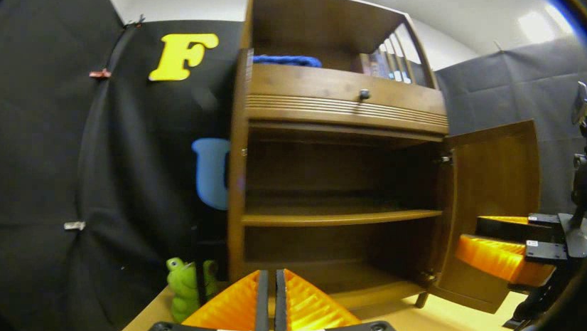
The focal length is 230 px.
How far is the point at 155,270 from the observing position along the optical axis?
74.3 cm

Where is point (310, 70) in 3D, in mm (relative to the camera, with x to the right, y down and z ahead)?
(47, -260, 506)

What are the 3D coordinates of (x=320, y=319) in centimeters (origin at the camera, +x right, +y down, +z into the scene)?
(1.2, 6.6, 6.7)

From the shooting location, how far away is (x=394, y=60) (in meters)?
0.842

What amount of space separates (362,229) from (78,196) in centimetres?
117.0

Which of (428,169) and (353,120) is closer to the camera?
(353,120)

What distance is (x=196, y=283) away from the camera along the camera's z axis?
1.498ft

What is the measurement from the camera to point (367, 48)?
0.924 metres

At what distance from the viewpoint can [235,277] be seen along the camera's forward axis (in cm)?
41.7

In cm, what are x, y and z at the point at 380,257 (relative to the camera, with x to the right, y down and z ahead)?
(37.3, 43.0, 83.5)

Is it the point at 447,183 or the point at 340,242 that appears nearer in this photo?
the point at 447,183

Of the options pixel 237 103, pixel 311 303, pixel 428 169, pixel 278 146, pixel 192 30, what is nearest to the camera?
pixel 311 303

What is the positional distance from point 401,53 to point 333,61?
0.323m

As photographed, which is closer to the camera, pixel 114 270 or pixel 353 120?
pixel 353 120

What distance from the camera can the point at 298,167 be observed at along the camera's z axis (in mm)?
800

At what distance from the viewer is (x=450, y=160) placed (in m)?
0.518

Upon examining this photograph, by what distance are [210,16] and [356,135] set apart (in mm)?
1287

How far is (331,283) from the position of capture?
65.2 centimetres

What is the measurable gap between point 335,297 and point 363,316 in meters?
0.134

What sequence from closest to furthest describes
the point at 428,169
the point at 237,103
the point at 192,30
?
the point at 237,103, the point at 428,169, the point at 192,30

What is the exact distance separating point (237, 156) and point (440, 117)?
55.5cm

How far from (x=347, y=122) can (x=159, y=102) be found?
0.787 meters

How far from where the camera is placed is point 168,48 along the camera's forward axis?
0.866 m
